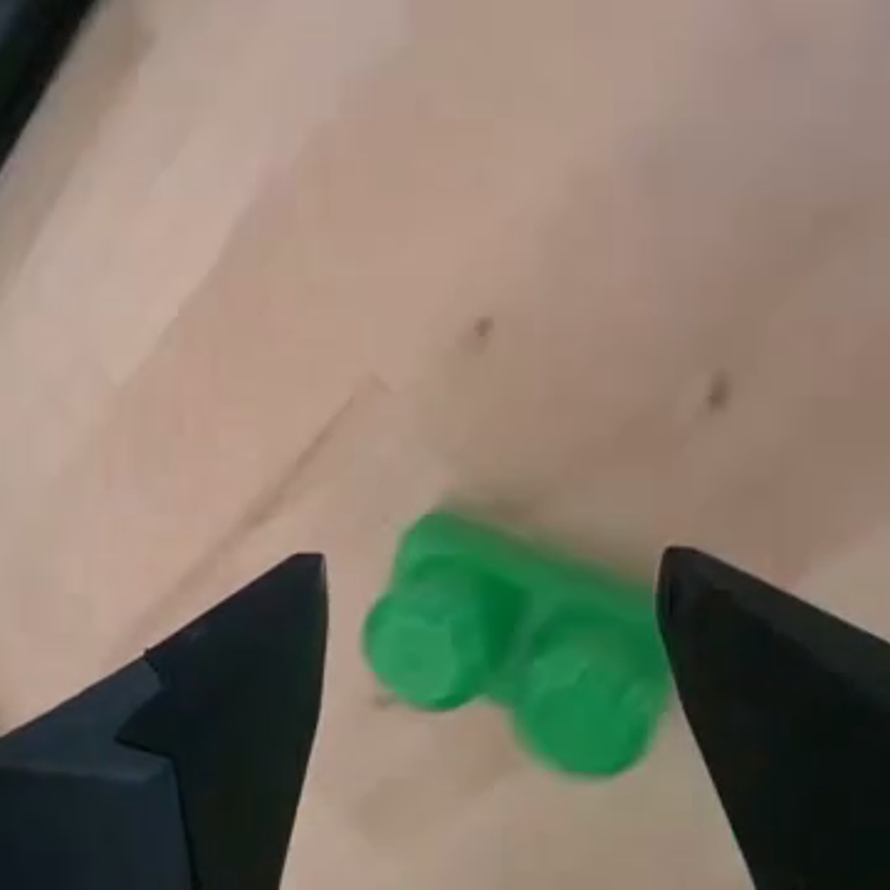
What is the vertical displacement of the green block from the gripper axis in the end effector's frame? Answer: 31 millimeters down.
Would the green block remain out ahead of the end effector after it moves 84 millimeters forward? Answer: No.
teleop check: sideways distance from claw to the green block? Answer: 6 millimeters right.
